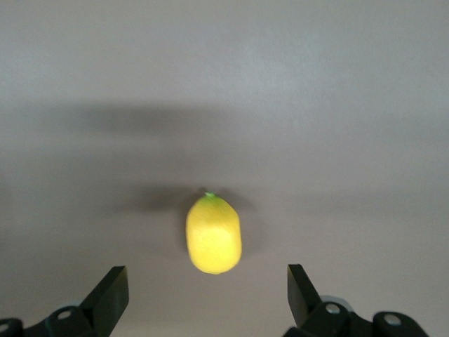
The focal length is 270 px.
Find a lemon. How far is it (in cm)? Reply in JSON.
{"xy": [212, 234], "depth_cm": 26.8}
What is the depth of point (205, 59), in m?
0.283
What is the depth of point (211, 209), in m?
0.280
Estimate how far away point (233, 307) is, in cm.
36.5
